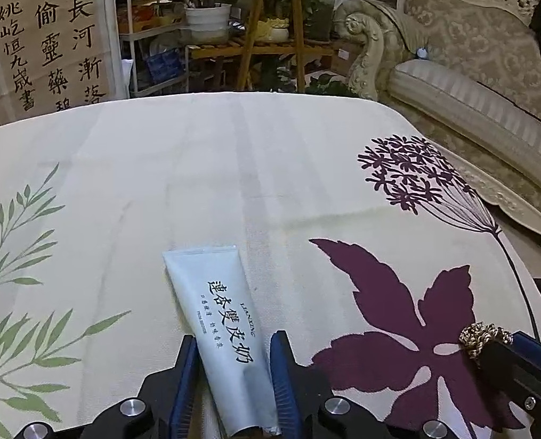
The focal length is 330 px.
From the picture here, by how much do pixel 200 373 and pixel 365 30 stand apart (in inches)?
60.38

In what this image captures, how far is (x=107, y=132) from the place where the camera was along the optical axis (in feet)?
0.789

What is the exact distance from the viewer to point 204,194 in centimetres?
19.1

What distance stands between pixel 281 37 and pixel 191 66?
0.433 m

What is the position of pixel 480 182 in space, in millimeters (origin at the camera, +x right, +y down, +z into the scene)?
(960, -202, 1268)

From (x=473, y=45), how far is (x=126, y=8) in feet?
5.740

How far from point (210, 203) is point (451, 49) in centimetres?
198.8

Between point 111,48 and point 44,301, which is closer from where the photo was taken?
point 44,301

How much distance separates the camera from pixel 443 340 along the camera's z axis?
13.4 centimetres

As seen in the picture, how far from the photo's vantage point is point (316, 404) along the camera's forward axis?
0.075 m

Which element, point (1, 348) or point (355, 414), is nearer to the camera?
point (355, 414)

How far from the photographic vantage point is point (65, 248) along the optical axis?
5.89 inches

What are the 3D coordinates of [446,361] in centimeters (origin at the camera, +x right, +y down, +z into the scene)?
(8.5, 6.2, 12.7)

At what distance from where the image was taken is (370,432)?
62 millimetres

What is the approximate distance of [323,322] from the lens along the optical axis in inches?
5.39

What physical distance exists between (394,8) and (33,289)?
2.433m

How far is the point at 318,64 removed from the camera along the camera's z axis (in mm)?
2456

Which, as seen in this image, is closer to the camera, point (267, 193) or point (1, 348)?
point (1, 348)

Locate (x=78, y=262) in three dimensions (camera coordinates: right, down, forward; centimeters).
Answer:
(-9.7, 2.0, 14.4)

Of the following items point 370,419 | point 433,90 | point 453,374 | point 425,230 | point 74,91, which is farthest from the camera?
point 433,90

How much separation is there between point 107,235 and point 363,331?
138 mm

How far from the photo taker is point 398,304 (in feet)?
0.485

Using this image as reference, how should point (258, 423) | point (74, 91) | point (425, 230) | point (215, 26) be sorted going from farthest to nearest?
point (215, 26) → point (74, 91) → point (425, 230) → point (258, 423)
